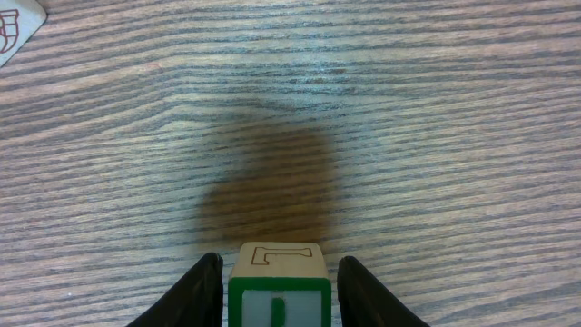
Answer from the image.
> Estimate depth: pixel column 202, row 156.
approx. 11 centimeters
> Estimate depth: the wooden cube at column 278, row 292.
approx. 7 centimeters
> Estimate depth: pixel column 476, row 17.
approx. 11 centimeters
